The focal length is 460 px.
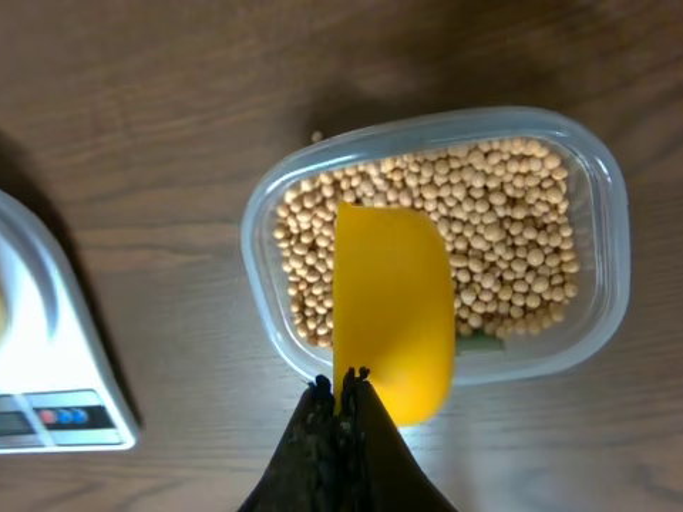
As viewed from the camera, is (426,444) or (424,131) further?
(426,444)

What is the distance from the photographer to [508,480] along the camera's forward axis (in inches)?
12.63

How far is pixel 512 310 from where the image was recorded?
225 millimetres

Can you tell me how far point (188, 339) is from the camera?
322mm

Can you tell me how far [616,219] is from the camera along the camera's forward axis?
0.185 meters

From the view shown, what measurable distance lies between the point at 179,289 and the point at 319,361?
0.416 ft

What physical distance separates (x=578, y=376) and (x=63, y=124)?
1.168ft

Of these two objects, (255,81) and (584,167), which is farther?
(255,81)

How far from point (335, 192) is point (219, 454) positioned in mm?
245

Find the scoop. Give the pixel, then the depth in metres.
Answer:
(393, 320), 0.107 metres

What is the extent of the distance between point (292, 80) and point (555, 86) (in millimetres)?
137

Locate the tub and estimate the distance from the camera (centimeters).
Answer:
[514, 235], 22.2 centimeters

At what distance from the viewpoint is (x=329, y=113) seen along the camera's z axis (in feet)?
0.839

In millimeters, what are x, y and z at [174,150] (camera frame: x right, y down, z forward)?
(-102, -64, 276)

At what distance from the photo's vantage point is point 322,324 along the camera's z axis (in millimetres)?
233

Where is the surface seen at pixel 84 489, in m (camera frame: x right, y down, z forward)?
(-0.224, 0.204, 0.392)

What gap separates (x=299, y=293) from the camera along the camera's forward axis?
0.231 m

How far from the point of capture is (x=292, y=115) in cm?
25.9
